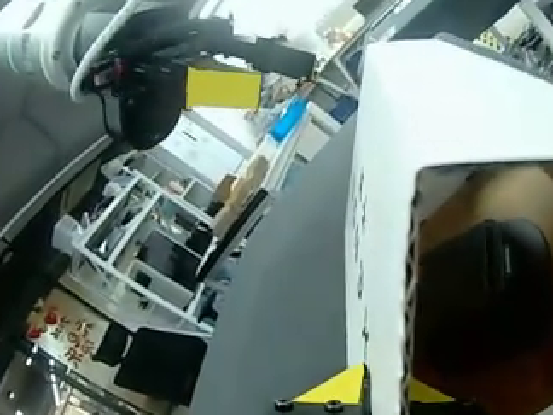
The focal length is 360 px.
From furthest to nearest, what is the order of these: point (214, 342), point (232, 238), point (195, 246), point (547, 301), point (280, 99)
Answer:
point (280, 99) → point (195, 246) → point (232, 238) → point (214, 342) → point (547, 301)

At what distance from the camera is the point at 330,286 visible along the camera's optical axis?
14.01 inches

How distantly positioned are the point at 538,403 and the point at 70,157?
14.001ft

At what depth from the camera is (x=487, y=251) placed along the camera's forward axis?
0.552 ft

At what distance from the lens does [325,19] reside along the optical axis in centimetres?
415.2

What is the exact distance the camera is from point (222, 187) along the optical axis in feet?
7.38

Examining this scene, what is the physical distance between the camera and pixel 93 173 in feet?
13.92

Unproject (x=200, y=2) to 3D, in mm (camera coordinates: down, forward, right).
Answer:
(-2560, 3985, -1115)

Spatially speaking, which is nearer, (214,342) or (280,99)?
(214,342)

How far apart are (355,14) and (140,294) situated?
12.848 feet

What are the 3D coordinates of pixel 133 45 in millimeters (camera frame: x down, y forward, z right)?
(-113, 224, -107)

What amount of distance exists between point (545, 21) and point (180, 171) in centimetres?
372.2

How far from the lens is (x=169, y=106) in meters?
0.28

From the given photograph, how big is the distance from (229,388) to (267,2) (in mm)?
4738

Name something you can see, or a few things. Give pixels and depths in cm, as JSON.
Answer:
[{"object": "phone stand", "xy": [485, 286], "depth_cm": 15.7}]

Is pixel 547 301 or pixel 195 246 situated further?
pixel 195 246

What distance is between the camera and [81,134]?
11.754 feet

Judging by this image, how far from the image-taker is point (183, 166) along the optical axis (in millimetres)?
3985
